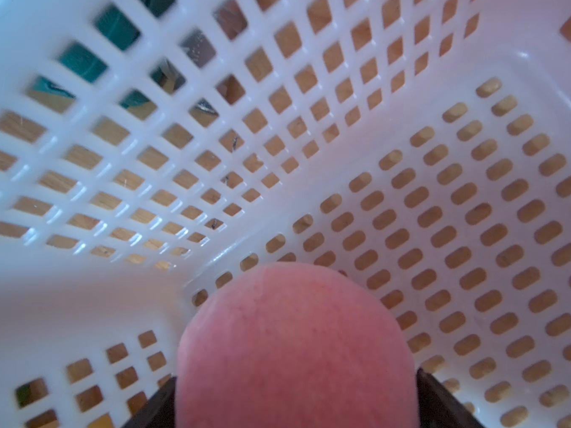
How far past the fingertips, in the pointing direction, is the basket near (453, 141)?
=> approximately 0.061 m
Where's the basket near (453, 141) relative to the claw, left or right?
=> right
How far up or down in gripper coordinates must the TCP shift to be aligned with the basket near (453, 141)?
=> 0.065 m up
